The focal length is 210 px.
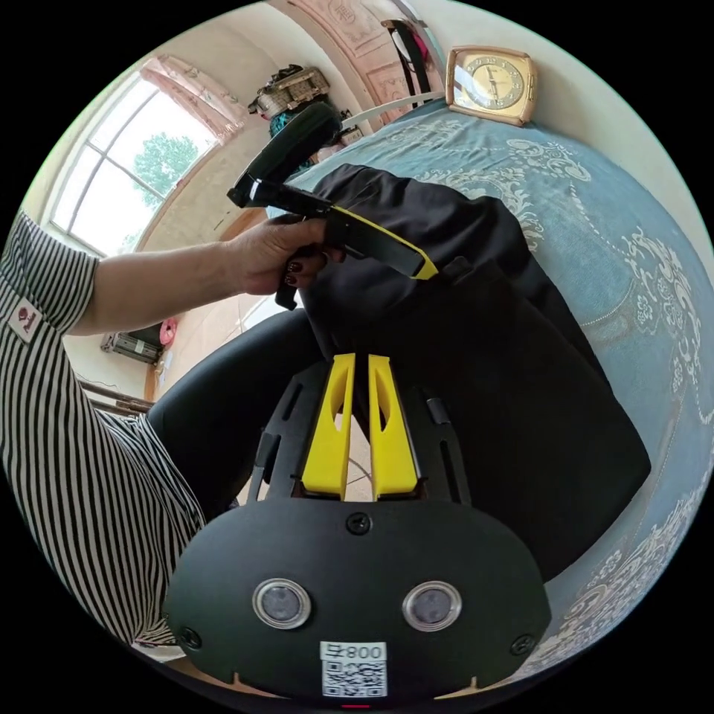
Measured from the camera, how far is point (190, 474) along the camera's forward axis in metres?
0.181

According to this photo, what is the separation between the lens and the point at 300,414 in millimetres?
81

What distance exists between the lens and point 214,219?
166.7cm

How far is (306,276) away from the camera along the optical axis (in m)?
0.189

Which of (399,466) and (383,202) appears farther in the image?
(383,202)

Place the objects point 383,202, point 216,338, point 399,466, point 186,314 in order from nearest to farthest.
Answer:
point 399,466 → point 383,202 → point 216,338 → point 186,314

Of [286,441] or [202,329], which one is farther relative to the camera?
[202,329]

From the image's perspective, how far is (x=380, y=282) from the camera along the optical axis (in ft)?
0.760

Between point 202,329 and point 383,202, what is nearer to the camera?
point 383,202

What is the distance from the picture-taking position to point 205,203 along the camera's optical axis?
1.469 m

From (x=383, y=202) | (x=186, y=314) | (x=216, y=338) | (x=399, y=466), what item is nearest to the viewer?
(x=399, y=466)

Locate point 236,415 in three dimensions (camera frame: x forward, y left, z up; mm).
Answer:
(219, 147, -63)

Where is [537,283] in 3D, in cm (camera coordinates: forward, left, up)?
(15.3, -17.6, 7.7)

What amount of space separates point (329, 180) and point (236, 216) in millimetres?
2369

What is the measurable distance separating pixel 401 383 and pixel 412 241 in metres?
0.209

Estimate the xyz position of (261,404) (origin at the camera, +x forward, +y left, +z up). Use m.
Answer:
(0.231, 0.118, -0.051)

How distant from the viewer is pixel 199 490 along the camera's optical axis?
0.181 m

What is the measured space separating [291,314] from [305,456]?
0.738 ft

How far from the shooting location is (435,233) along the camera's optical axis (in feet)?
0.692

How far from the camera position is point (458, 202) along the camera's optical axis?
0.190 m

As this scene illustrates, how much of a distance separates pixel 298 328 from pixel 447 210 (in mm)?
234

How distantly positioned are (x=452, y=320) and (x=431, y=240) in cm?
11.6

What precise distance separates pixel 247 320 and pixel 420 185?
1.325 meters
